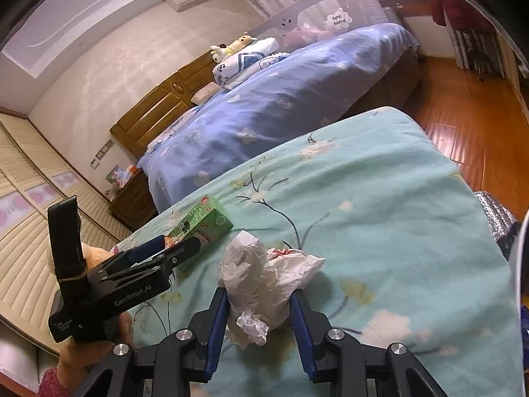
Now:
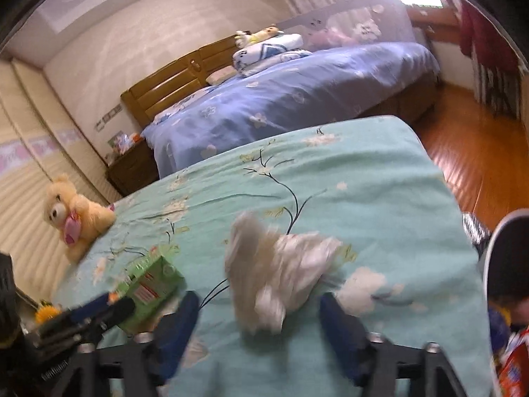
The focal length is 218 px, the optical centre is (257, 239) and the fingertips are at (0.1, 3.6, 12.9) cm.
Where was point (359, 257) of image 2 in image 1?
[376, 298]
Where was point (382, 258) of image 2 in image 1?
[404, 294]
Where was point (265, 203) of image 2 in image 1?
[263, 237]
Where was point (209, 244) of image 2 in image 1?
[211, 290]
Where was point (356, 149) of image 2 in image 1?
[355, 155]
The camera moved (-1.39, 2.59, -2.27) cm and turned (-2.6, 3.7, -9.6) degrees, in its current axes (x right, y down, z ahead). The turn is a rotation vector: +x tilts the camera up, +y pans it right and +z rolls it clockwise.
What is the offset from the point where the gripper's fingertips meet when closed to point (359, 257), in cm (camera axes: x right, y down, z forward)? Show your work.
In image 1: (376, 298)
Lens distortion: too large to triangulate
Depth by eye ≈ 13.2 cm
Right of the camera ≈ 6.7 cm
Down from the camera ≈ 1.2 cm
Offset = (right, down, depth) - fingertips = (6.7, 1.2, 13.2) - (0.1, 3.6, 12.9) = (6.6, -2.4, 0.3) cm
If I closed now, would that point be between the fingertips? no
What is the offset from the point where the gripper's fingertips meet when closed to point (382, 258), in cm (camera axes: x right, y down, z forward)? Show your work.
In image 1: (404, 294)
Lens distortion: too large to triangulate
Depth by eye ≈ 12.3 cm
Right of the camera ≈ 8.1 cm
Down from the camera ≈ 1.2 cm
Offset = (right, down, depth) - fingertips = (8.1, 1.2, 12.3) - (0.1, 3.6, 12.9) = (8.0, -2.4, -0.6) cm
If I closed now, would that point be between the fingertips? no
